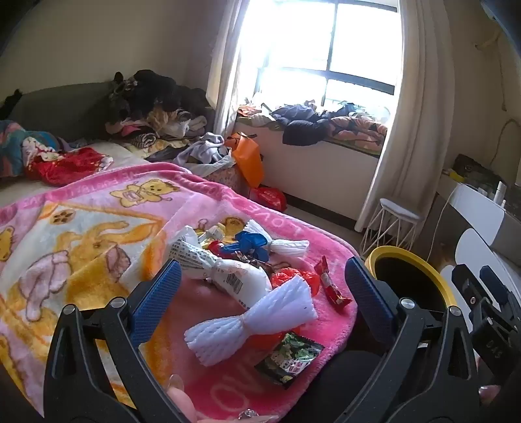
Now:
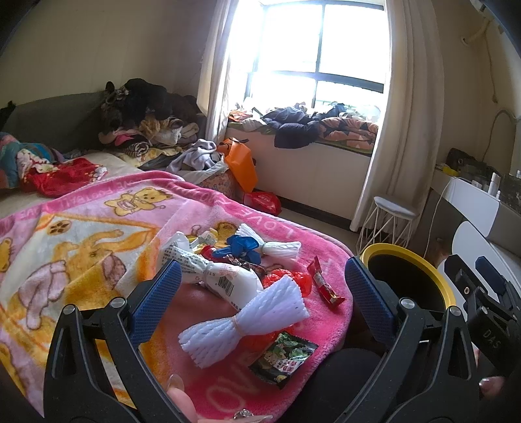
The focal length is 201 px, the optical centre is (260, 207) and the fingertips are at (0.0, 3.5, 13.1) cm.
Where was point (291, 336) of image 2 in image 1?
[298, 336]
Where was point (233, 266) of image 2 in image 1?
[242, 263]
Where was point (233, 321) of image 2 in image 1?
[241, 320]
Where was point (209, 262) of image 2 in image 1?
[218, 258]
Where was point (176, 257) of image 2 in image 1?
[184, 253]
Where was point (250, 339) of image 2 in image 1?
[258, 338]
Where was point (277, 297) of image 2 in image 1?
[287, 297]
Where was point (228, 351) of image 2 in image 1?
[234, 350]
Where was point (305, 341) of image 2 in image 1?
[312, 342]
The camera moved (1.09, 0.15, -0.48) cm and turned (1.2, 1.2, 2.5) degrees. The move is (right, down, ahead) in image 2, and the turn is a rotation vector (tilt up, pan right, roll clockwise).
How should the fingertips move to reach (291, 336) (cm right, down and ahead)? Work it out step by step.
Match in image 1: (298, 336)
Lens distortion: too large to triangulate
Depth by eye ≈ 20.6 cm
Right of the camera ≈ 3.7 cm
Down from the camera ≈ 15.8 cm
Offset = (right, down, depth) − fingertips = (3.7, 15.8, 20.6) − (0.0, 3.5, 13.1) = (3.7, 12.3, 7.5) cm
Between the fingers? no
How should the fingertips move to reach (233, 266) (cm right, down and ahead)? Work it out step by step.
Match in image 1: (242, 263)
Lens distortion: small
Corrected for the turn = (242, 263) rotated by (-1.2, -1.2, -2.5) degrees = (240, 269)
Shift in x = 240 − 233 = 7 px, too small to triangulate
Depth by eye ≈ 24.9 cm
Right of the camera ≈ -3.5 cm
Down from the camera ≈ 7.6 cm
Offset = (right, down, depth) − fingertips = (-3.5, 7.6, 24.9) − (0.0, 3.5, 13.1) = (-3.5, 4.1, 11.8) cm
Between the fingers? no
